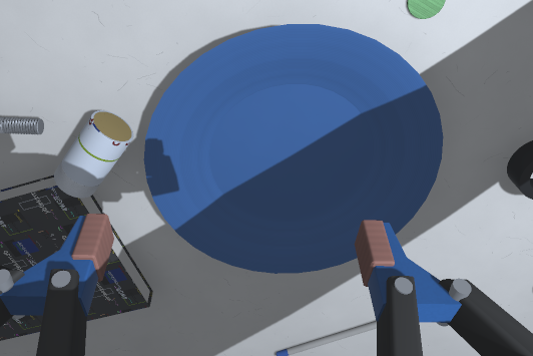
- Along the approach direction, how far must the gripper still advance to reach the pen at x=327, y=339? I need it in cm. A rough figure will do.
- 13 cm.
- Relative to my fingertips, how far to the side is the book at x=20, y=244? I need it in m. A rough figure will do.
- About 0.19 m left.
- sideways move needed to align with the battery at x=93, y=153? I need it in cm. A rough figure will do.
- 10 cm left, approximately.
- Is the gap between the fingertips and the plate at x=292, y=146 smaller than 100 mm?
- nope
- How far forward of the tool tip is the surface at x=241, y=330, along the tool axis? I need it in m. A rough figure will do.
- Something like 0.14 m.
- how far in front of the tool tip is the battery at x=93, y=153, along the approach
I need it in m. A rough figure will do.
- Approximately 0.14 m.
